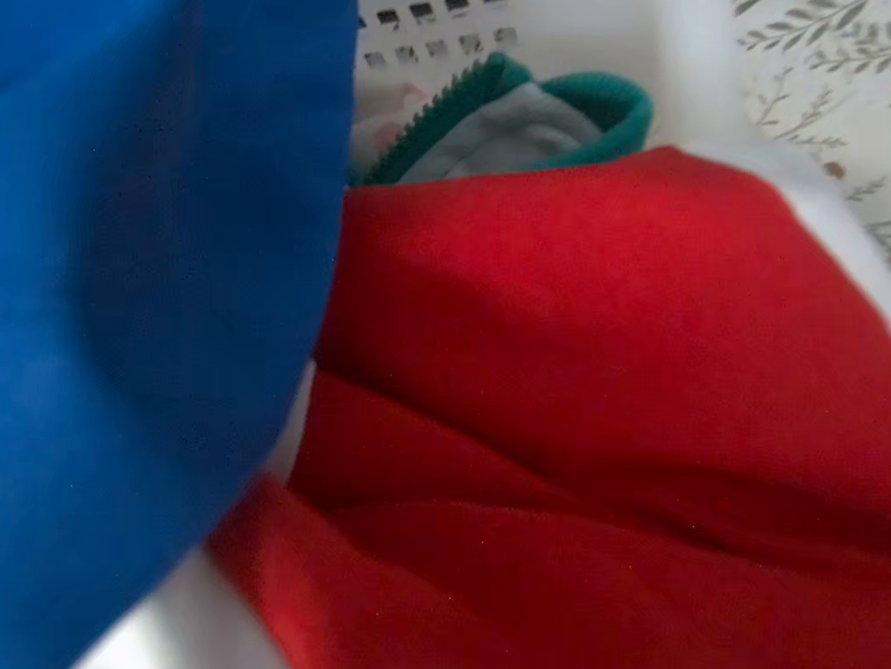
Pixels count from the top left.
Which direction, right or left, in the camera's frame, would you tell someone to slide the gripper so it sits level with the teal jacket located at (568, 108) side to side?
right

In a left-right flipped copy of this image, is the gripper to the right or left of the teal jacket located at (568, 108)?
right

